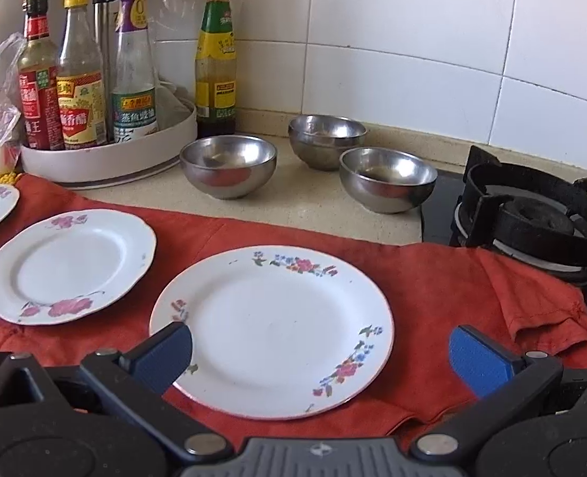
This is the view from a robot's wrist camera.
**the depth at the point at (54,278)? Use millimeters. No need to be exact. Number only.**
305

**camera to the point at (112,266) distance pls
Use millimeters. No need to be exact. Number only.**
326

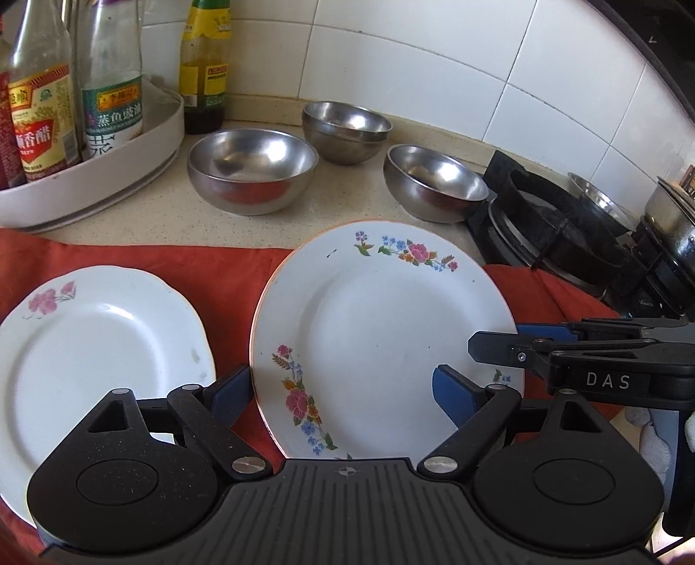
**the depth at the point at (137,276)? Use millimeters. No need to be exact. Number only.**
182

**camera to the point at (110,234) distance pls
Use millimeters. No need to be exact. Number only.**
223

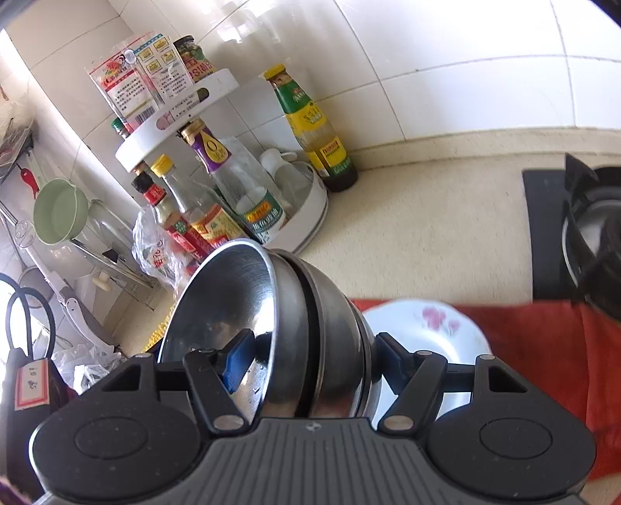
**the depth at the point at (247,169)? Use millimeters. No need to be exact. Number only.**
398

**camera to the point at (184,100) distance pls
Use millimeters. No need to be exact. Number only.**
319

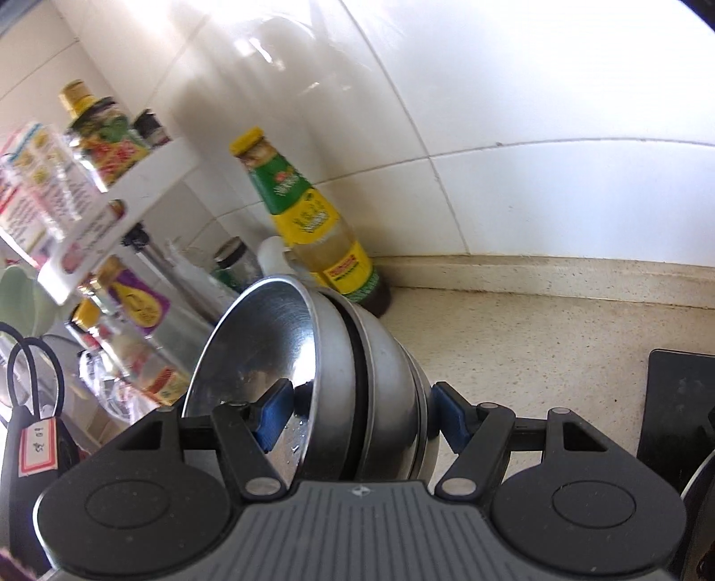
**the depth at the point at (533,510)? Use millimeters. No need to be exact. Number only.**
47

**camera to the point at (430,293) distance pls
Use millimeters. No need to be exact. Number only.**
406

